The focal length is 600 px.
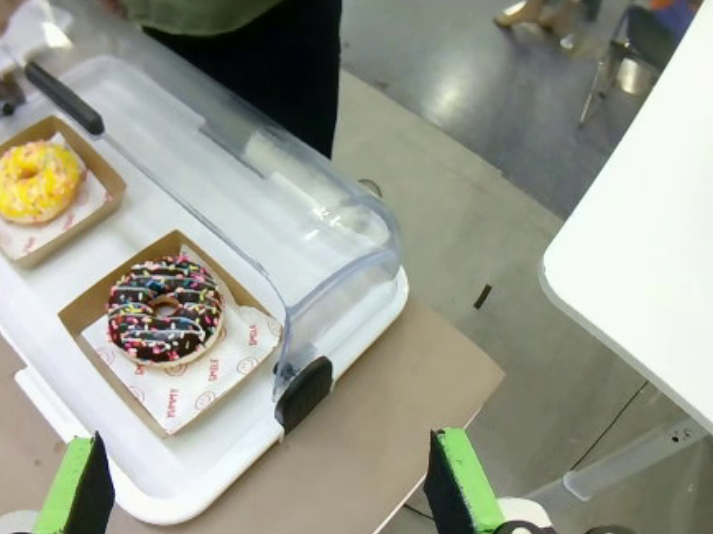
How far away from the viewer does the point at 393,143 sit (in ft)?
6.160

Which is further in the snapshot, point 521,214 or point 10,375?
point 521,214

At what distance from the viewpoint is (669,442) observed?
699mm

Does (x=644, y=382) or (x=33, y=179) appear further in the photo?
(x=644, y=382)

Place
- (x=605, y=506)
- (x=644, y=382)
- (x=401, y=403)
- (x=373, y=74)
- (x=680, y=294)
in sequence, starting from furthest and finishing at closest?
1. (x=373, y=74)
2. (x=644, y=382)
3. (x=605, y=506)
4. (x=680, y=294)
5. (x=401, y=403)

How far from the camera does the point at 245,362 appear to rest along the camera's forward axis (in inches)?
18.32

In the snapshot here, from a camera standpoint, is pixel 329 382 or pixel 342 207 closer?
pixel 342 207

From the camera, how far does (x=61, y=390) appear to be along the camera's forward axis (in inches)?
16.93

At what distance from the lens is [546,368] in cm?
152.2

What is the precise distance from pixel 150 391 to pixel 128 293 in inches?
3.19

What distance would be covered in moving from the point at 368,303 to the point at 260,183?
181 mm

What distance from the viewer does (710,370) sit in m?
0.560

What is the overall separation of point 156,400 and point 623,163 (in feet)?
2.021

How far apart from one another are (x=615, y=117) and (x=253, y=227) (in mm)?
2260

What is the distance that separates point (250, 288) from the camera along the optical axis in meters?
0.511

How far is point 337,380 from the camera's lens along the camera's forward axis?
48.0 cm

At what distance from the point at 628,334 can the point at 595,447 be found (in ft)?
3.275

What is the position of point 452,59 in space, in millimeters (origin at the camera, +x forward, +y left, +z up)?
(2199, -383, 800)

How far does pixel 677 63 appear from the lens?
0.891 meters

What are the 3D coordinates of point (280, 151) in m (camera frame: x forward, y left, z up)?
(0.393, 0.051, 0.078)

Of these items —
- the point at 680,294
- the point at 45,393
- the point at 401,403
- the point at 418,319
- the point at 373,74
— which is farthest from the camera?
the point at 373,74

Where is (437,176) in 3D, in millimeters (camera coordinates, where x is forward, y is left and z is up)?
(1836, -257, 281)

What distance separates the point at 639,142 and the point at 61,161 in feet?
2.339
